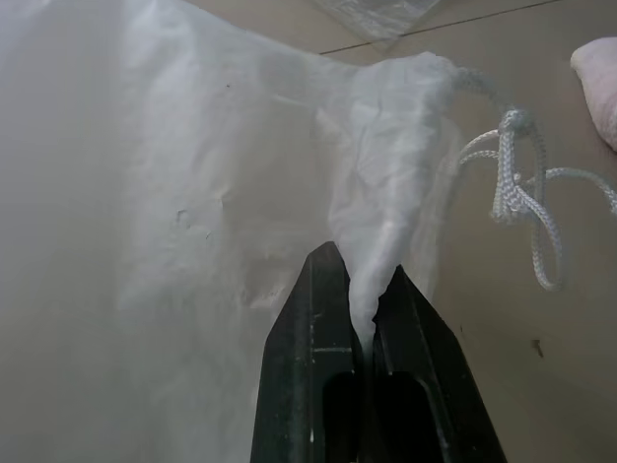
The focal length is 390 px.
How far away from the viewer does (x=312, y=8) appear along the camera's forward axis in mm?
263

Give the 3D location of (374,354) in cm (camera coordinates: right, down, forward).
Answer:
(1.1, 2.0, 6.3)

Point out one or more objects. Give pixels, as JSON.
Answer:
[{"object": "white cords", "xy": [517, 186]}]

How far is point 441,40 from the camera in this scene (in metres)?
0.28

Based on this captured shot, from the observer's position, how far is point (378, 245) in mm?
70

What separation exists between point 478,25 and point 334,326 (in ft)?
1.09

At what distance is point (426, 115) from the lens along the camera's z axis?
0.08 metres

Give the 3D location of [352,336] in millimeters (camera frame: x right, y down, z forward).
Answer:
(7, 17, 63)

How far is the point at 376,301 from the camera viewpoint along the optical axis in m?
0.07

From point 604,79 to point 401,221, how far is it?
11.51 inches

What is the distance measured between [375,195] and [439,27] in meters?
0.28

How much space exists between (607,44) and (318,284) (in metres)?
0.34

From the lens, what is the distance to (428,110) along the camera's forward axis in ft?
0.27

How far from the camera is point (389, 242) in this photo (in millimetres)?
69

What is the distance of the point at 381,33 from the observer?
26.8cm
